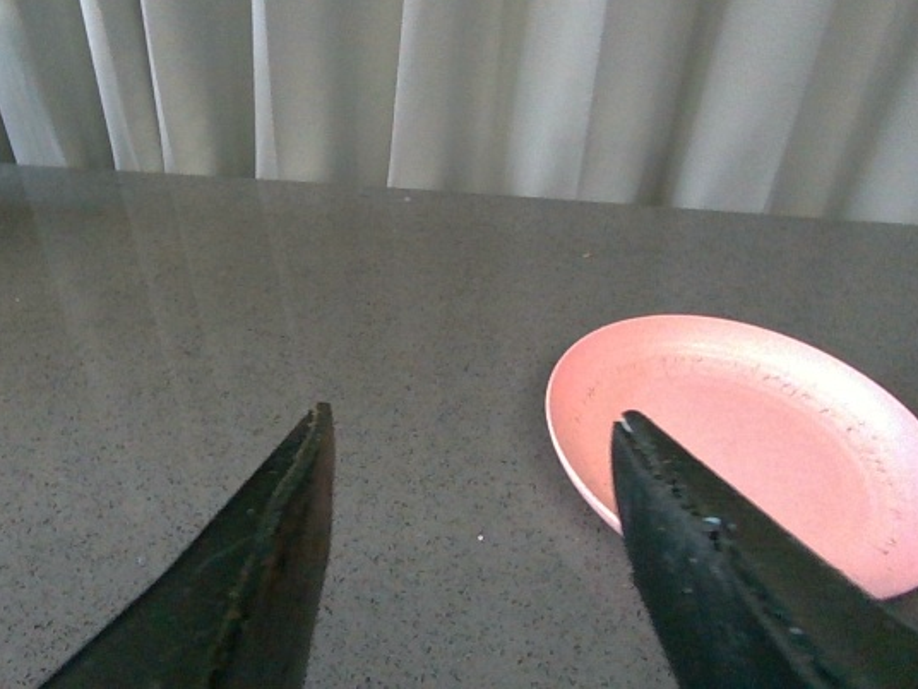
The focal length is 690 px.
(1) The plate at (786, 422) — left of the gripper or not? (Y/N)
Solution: N
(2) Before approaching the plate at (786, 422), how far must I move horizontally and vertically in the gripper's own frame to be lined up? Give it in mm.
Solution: right 238mm and down 226mm
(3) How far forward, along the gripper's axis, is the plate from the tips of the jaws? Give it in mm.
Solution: 259mm
